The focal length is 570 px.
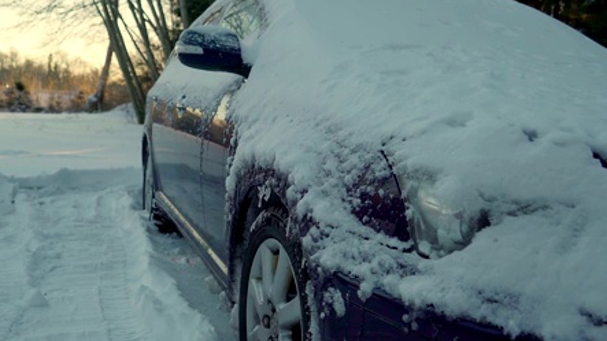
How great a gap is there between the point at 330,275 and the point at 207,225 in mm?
1437

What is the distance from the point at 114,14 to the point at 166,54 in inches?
109

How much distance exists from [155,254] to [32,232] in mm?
1159

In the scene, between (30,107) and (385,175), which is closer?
(385,175)

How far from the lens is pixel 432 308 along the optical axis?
1180 millimetres

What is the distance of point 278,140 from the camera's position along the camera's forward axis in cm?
185

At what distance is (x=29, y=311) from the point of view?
112 inches

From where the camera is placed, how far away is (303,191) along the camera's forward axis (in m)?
1.61

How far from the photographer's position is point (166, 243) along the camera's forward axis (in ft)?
13.9

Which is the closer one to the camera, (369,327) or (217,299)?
(369,327)

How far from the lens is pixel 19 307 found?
9.44 ft

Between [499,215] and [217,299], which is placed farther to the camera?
[217,299]

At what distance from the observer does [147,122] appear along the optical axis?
4.54m

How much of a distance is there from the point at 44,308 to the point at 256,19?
1813 mm

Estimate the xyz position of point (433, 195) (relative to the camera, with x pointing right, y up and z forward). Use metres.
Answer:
(0.29, -0.05, 1.29)

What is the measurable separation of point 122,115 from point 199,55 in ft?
63.1

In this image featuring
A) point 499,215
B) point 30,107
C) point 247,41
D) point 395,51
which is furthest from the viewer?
point 30,107

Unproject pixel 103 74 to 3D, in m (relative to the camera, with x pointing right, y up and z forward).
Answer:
(-9.65, 4.62, 27.38)

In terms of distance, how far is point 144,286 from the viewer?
124 inches

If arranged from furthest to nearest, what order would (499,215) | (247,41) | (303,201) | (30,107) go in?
(30,107), (247,41), (303,201), (499,215)

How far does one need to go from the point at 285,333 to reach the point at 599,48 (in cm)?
211

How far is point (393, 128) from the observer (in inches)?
57.3

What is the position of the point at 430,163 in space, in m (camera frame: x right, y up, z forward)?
(0.29, 0.02, 1.32)
